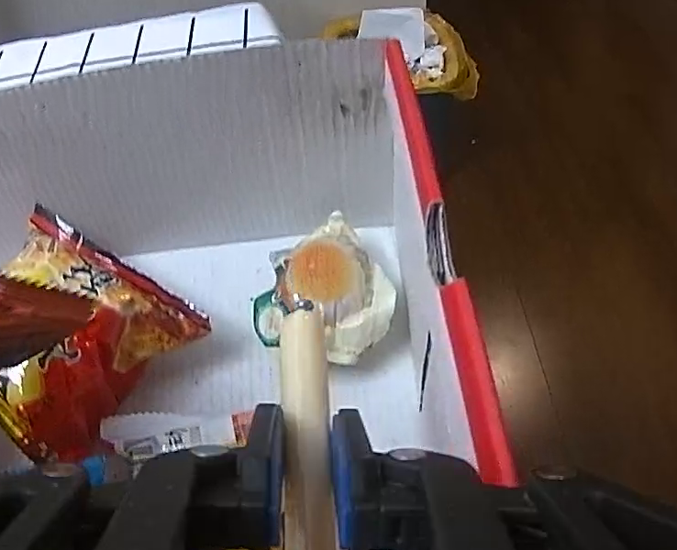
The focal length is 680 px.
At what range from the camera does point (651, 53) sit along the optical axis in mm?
1625

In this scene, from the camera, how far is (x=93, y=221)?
30.1cm

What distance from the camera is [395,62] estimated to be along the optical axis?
0.782 feet

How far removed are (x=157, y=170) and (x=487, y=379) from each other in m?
0.183

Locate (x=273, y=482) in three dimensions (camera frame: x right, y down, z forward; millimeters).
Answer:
(-10, 31, 99)

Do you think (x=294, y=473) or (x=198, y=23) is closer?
(x=294, y=473)

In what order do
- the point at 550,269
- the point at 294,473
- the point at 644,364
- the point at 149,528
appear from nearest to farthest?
the point at 149,528, the point at 294,473, the point at 644,364, the point at 550,269

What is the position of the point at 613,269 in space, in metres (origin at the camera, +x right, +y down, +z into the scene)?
(0.516, -0.010, 1.212)

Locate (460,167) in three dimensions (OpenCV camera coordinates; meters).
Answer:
(0.254, -0.222, 1.387)

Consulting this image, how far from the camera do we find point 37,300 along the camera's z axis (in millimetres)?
169

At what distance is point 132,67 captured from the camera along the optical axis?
0.805 ft

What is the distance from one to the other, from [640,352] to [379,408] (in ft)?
3.200

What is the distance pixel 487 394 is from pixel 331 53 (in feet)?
0.490

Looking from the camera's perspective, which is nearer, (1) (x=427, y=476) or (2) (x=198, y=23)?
(1) (x=427, y=476)

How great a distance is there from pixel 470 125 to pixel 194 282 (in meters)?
1.257

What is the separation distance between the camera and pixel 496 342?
1.133 meters

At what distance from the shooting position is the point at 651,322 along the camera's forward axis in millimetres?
1133

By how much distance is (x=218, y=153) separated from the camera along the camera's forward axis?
28.1 centimetres

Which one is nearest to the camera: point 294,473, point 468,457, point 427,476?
point 427,476

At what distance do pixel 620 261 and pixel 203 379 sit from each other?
1111mm

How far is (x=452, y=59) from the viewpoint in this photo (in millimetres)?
1125

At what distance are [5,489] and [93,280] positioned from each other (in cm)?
17.6

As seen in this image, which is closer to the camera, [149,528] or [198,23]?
[149,528]
